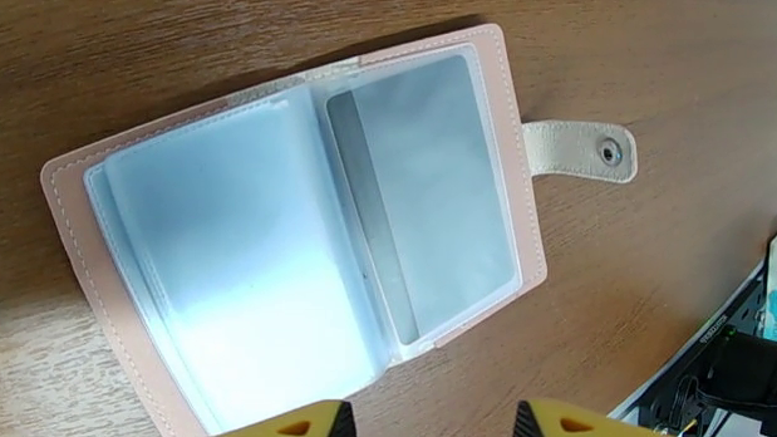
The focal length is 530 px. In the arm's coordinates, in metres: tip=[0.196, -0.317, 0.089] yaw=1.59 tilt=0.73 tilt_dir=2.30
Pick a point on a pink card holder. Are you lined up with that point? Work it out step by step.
Pink card holder: pixel (334, 214)
Going straight down, the gripper lands at: (312, 308)
Gap right in the image: about 0.008 m
Gap up in the image: about 0.029 m
Image right, in the arm's axes = (cos(yaw), sin(yaw)) = (cos(1.59), sin(1.59)) = (-0.019, 1.000)
Image up, in the arm's axes = (-sin(yaw), cos(yaw)) = (-1.000, -0.019)
Move = gap right * image right + gap up * image up = 0.008 * (-0.019, 1.000) + 0.029 * (-1.000, -0.019) = (-0.029, 0.007) m
Goal = tip + move = (0.196, -0.317) + (-0.029, 0.007) = (0.167, -0.310) m
Distance to move = sqrt((-0.029)^2 + 0.007^2) = 0.030 m
Lined up (within 0.02 m)? 0.030 >= 0.02, so no
